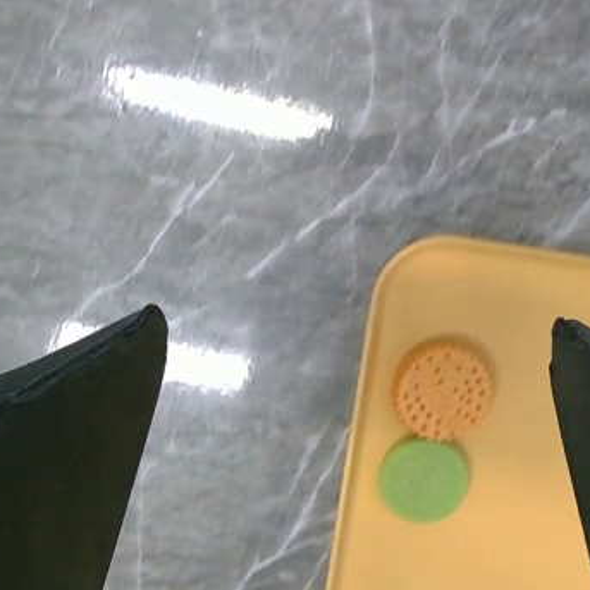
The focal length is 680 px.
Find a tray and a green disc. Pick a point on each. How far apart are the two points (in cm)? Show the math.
Tray: pixel (494, 580), depth ≈ 34.6 cm
Green disc: pixel (425, 473), depth ≈ 32.8 cm
Gap in the image plane ≈ 7.2 cm
Depth gap = 34.6 - 32.8 = 1.8 cm
Straight-line distance = sqrt(gap in the image plane^2 + depth gap^2) = sqrt(7.2^2 + 1.8^2) = 7.4 cm
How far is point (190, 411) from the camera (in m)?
0.324
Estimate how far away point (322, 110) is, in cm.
30.9
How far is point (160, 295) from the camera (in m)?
0.315
